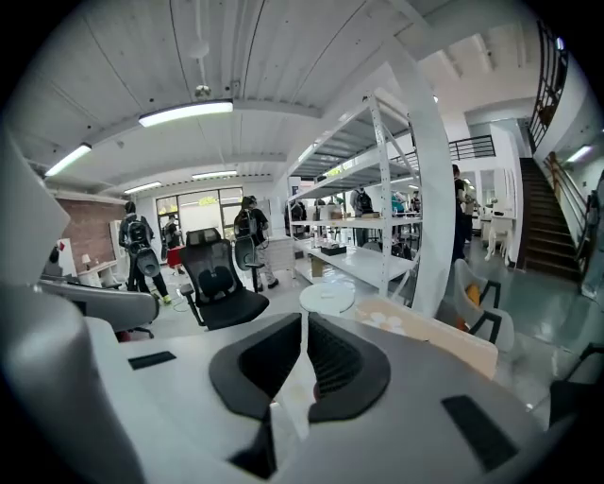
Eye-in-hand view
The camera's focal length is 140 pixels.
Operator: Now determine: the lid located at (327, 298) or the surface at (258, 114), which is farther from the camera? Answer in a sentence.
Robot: Of the lid located at (327, 298) and the surface at (258, 114), the more distant from the viewpoint is the surface at (258, 114).
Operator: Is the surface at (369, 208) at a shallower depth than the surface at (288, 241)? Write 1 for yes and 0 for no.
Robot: 0
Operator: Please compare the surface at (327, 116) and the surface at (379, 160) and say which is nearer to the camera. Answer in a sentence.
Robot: Of the surface at (327, 116) and the surface at (379, 160), the one in front from the camera's view is the surface at (379, 160).
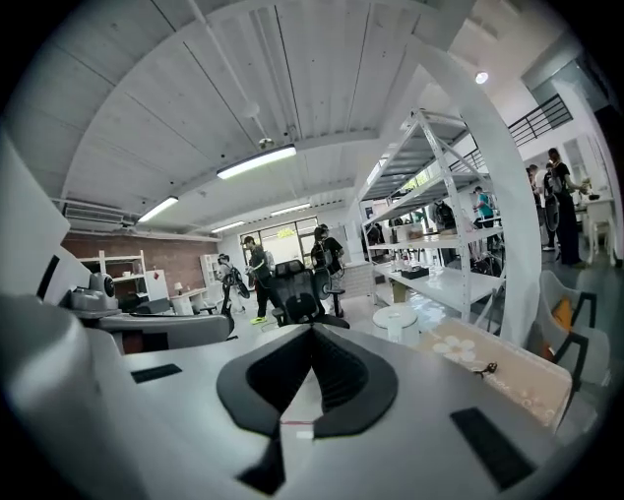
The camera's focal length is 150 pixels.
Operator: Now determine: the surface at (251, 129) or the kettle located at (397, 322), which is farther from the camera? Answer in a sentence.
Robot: Of the surface at (251, 129) and the kettle located at (397, 322), the more distant from the viewpoint is the surface at (251, 129).
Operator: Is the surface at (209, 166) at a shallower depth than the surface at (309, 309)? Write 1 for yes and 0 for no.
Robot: 0
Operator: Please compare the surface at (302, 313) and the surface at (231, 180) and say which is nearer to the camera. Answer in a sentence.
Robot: Of the surface at (302, 313) and the surface at (231, 180), the one in front from the camera's view is the surface at (302, 313).
